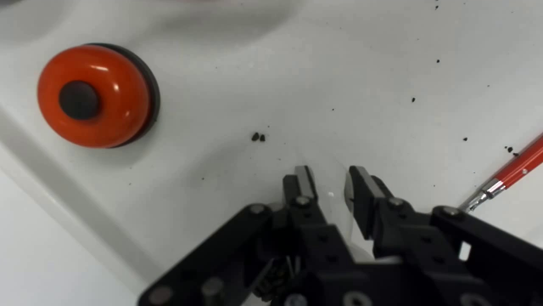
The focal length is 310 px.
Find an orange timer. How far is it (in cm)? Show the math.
Pixel: (95, 95)
Edges: (98, 43), (98, 147)
Span in the image = 147 - 43 = 104 px
Physical span ~ 6.5 cm
Distance from the camera = focal length * physical span / span in the image = 310 * 6.5 / 104 = 19.4 cm
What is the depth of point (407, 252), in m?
0.096
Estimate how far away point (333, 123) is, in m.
0.247
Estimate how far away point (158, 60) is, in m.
0.224
